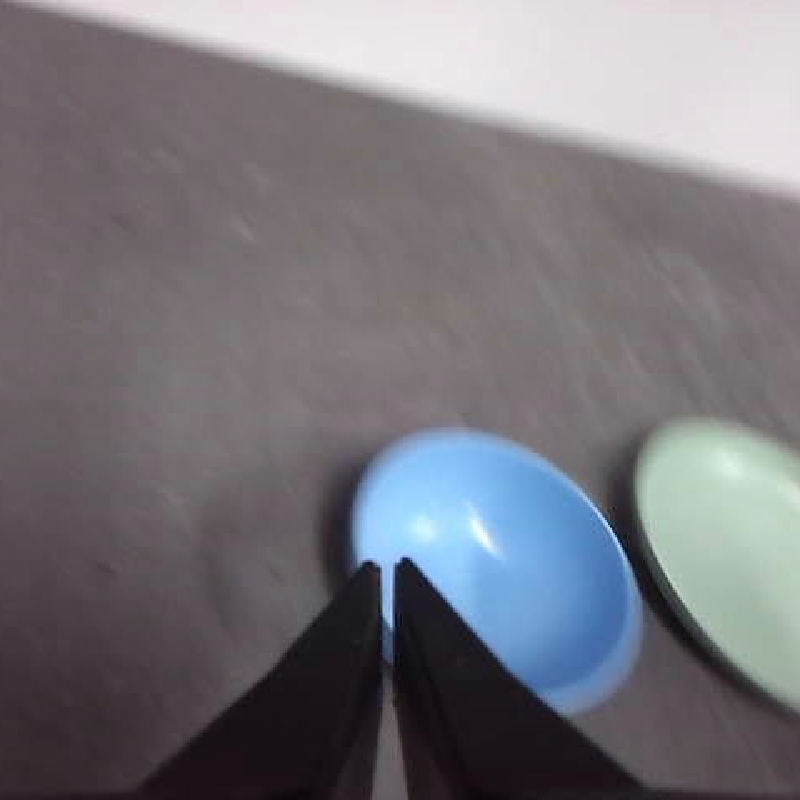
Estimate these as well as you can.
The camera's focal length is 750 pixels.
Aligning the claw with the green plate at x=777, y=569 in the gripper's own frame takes 23.9 centimetres to the right and 19.2 centimetres down.
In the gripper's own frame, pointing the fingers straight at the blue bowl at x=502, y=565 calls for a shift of 5.7 centimetres to the right and 14.3 centimetres down.
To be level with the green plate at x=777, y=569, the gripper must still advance 30.0 centimetres.
